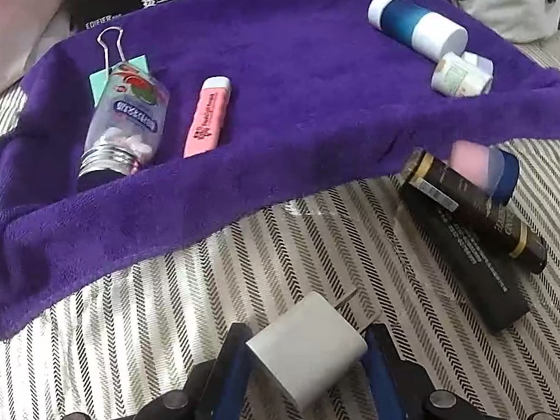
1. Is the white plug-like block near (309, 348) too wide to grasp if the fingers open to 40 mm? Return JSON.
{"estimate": false}
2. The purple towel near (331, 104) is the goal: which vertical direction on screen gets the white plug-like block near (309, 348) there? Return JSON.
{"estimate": "up"}
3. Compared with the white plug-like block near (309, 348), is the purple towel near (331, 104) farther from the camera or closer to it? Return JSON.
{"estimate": "farther"}
